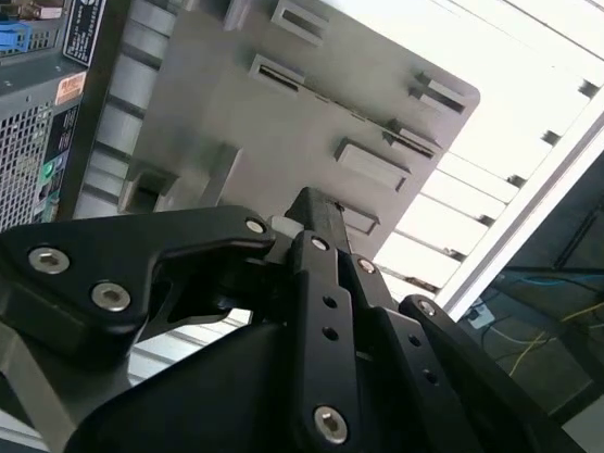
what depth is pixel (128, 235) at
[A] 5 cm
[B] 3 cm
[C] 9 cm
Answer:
[C]
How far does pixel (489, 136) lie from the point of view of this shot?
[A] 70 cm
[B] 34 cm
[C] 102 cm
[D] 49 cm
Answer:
[B]
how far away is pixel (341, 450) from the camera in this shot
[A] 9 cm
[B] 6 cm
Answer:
[B]
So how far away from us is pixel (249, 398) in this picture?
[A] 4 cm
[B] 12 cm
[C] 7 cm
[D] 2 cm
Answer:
[C]
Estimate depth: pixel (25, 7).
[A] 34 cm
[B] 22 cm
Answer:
[B]
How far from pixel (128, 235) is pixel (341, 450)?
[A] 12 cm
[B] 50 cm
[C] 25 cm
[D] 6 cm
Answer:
[D]
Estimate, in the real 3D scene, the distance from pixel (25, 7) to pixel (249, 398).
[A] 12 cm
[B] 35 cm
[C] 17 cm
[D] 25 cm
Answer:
[D]
